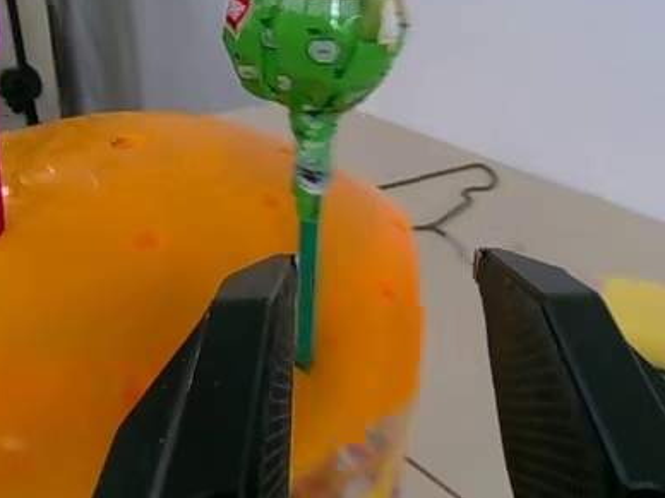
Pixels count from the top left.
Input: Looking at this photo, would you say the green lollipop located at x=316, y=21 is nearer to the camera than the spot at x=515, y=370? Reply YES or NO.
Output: NO
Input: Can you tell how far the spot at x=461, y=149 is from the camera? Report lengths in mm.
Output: 744mm
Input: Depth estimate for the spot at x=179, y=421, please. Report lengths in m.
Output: 0.066m
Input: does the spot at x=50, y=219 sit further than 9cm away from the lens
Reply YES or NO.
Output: YES
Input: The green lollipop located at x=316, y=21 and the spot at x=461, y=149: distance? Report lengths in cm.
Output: 65.3cm
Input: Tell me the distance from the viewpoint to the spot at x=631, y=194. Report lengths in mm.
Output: 608mm
